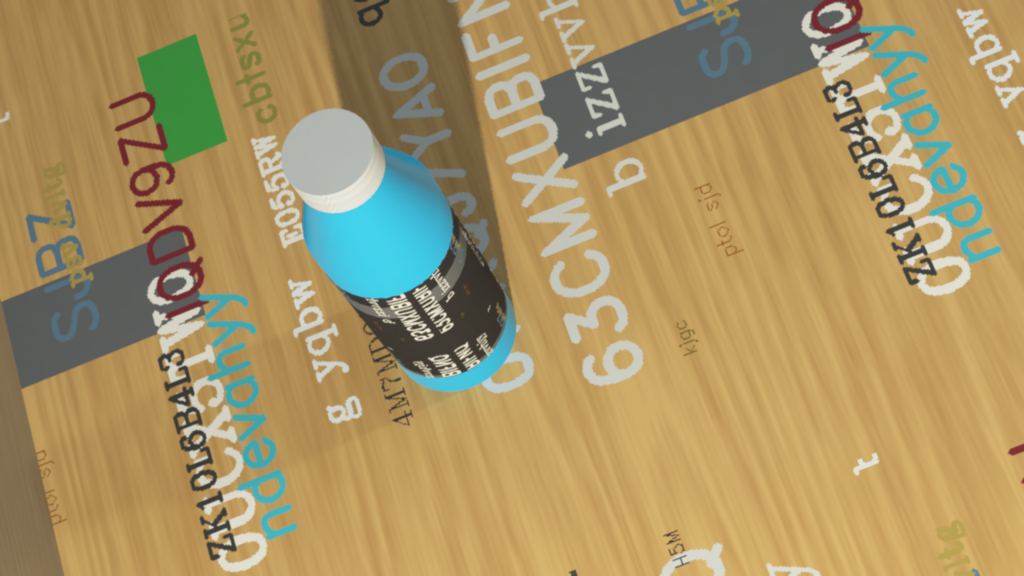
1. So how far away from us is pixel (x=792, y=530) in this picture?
approximately 74.6 cm
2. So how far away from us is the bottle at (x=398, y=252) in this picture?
approximately 69.4 cm
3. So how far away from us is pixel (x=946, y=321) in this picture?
approximately 76.2 cm
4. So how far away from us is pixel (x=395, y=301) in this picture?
approximately 71.7 cm
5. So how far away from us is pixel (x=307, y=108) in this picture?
approximately 85.9 cm
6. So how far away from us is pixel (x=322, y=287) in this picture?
approximately 82.6 cm
